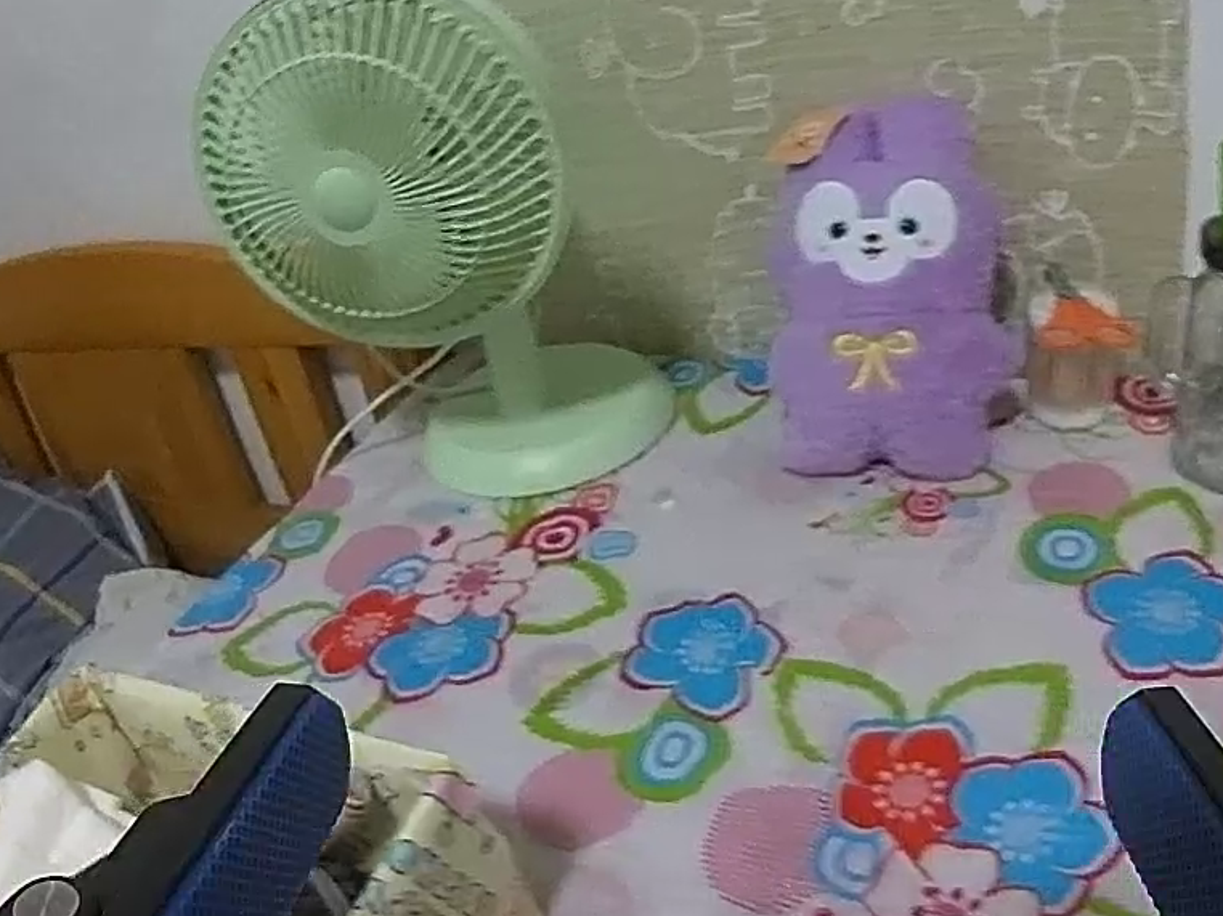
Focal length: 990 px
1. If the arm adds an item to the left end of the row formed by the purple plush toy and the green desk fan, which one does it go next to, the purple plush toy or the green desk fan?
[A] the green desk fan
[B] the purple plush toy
[A]
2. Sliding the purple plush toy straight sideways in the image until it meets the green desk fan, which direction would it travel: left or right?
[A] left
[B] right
[A]
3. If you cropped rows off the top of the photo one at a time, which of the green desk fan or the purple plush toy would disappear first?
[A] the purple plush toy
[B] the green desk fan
[B]
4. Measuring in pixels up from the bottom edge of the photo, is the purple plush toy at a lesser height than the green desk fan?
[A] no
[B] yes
[B]
